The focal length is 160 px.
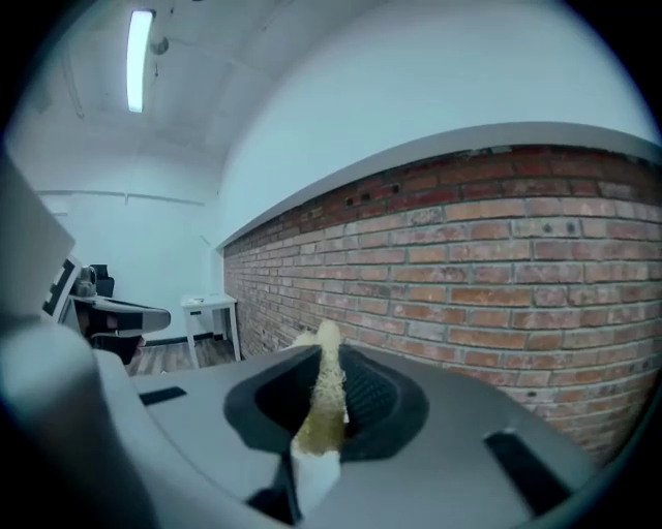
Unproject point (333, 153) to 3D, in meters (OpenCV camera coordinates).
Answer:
(0.002, -0.402, 0.478)

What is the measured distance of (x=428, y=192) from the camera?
413 mm

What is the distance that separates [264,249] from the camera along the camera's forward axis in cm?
109.7

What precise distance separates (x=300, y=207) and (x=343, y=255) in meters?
0.413

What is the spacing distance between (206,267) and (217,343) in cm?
112.1

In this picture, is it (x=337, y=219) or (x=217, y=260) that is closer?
(x=337, y=219)

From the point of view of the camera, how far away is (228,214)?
1.423 meters

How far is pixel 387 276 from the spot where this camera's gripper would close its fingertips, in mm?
440

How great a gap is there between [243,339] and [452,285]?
5.932 feet

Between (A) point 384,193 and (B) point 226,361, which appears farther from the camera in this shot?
(B) point 226,361

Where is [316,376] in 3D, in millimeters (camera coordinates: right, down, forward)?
(-12, 77, 98)

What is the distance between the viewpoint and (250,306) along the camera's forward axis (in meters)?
1.270

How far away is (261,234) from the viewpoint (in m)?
1.141

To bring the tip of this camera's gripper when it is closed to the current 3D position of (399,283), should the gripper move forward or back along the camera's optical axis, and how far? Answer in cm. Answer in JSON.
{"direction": "forward", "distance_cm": 36.9}

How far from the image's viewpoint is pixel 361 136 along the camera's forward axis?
1.322 ft

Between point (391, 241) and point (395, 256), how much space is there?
0.054m

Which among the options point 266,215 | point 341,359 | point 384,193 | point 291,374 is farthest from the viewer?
point 266,215

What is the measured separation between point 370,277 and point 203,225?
2.558 metres

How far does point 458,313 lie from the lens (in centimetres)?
35.7

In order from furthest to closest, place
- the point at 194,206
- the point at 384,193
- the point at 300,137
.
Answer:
the point at 194,206 > the point at 300,137 > the point at 384,193

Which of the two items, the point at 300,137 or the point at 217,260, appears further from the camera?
the point at 217,260

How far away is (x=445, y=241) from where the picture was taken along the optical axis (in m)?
0.388

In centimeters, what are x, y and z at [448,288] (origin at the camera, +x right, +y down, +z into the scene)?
(32.4, 5.9, 38.0)

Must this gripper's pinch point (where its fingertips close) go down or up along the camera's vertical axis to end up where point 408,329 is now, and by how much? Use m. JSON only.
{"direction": "down", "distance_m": 0.141}

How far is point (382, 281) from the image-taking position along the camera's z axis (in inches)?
20.35

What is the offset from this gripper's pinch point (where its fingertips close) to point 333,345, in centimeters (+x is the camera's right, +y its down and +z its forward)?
(0.8, 0.7, 0.6)

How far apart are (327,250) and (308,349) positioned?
59.8 cm
